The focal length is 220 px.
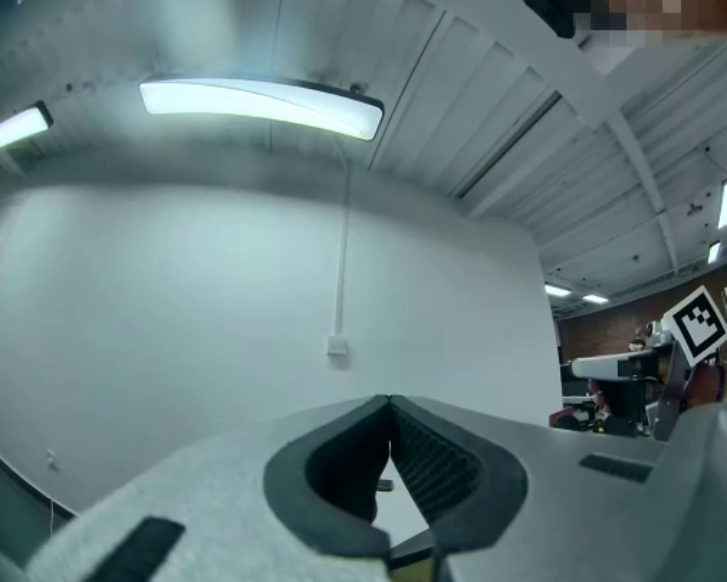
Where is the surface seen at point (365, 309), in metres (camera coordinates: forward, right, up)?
(1.180, 0.011, -0.103)

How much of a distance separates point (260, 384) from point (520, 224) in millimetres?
2711

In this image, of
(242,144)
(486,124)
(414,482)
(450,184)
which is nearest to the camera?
(414,482)

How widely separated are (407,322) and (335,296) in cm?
43.5

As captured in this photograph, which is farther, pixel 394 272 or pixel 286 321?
pixel 394 272

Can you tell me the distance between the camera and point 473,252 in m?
1.565

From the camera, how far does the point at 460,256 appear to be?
1.510 metres

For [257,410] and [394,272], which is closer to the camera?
[257,410]

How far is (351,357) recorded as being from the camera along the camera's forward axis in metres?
1.081

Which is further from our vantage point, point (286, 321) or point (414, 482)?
point (286, 321)

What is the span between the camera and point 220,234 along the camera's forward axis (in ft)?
3.574

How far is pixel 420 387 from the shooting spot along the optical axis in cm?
112.0

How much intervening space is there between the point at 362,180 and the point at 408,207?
15.57 inches

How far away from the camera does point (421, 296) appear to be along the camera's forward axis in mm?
1304

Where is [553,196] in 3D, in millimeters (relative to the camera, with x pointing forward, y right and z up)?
(1533, 1822, 934)

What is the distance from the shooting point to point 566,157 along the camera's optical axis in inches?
44.09

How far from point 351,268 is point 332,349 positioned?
47.3 cm

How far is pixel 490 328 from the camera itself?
1380 mm

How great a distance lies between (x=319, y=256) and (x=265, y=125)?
0.995m

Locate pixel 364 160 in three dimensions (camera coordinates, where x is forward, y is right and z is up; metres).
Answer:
(1.470, -0.010, 0.975)

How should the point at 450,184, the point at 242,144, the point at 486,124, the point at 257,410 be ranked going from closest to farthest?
the point at 257,410 < the point at 486,124 < the point at 242,144 < the point at 450,184

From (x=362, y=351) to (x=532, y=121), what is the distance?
5.943ft

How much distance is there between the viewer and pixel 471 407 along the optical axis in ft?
3.790
